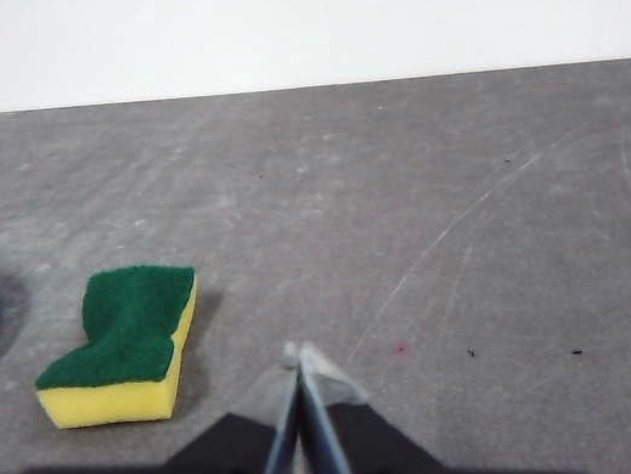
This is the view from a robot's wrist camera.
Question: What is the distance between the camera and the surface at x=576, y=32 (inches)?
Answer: 28.0 in

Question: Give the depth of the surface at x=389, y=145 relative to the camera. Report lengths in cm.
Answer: 56.3 cm

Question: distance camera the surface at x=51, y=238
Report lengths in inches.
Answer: 18.5 in

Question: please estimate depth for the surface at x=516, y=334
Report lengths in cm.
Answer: 30.7 cm

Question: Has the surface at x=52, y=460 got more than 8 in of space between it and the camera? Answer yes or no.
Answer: yes

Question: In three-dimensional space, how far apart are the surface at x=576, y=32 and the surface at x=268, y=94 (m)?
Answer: 0.404 m

